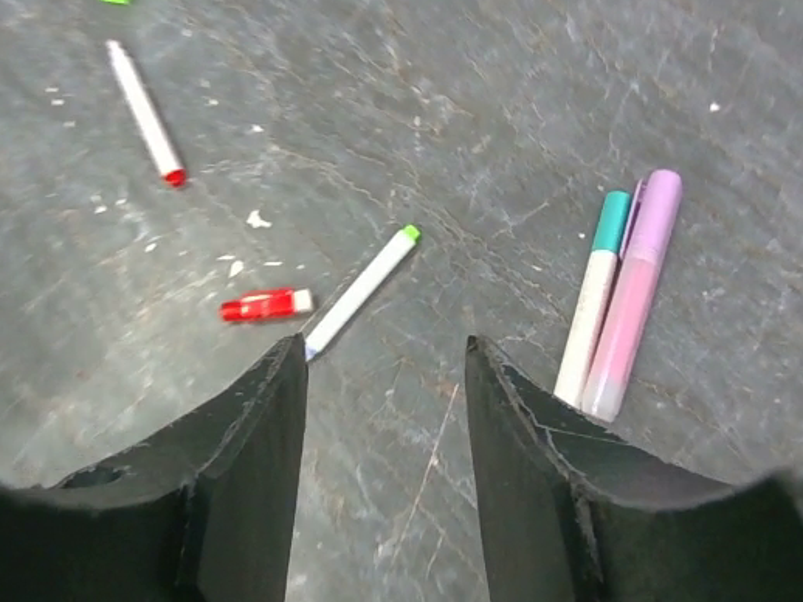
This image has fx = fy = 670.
For the quickest grab of the teal-capped pen located at (600, 272), should the gripper parked at the right or left edge of the picture be used?
(1) right
(2) left
1
Pulling the purple pen located at (659, 197) toward the side edge of the photo it's closest to: right or left?
(1) left
(2) right
2
If someone said the camera shows the purple pen located at (659, 197) on the gripper's left, would you disagree or agree?
(1) agree
(2) disagree
2
If the teal-capped pen located at (600, 272) were pushed directly away from the centre of the photo, which way would it move in the image, right or left?
(1) right
(2) left
1
